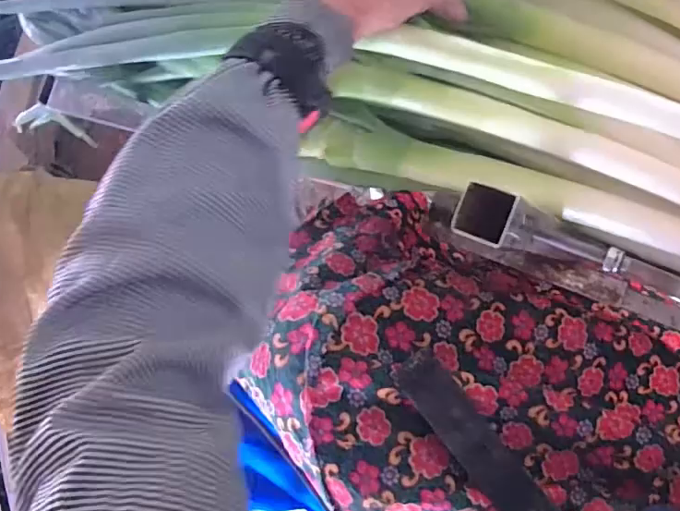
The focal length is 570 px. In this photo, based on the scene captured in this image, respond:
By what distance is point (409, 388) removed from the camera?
34.5cm

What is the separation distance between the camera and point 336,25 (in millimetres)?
294

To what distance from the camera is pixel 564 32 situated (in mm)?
364

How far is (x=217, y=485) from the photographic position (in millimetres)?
183

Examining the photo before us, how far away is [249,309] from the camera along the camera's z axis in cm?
26.0

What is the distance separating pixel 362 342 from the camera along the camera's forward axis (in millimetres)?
368

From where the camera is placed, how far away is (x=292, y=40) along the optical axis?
289 millimetres

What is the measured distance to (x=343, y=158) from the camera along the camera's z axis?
39.9 cm
